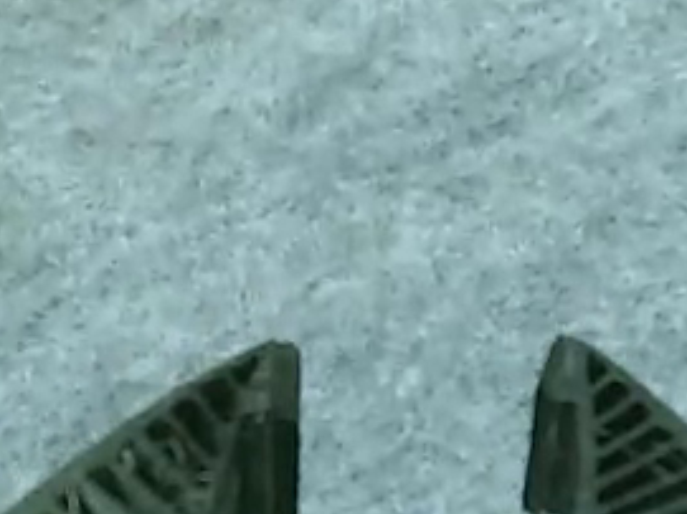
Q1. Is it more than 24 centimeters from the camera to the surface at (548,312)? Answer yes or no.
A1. No.

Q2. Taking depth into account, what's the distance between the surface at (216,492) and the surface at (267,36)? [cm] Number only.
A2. 9.9

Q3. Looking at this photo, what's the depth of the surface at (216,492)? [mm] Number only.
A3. 107

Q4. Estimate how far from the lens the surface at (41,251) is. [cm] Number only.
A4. 18.6

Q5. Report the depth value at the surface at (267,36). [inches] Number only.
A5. 7.4

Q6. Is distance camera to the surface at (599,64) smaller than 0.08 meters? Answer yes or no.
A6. No.

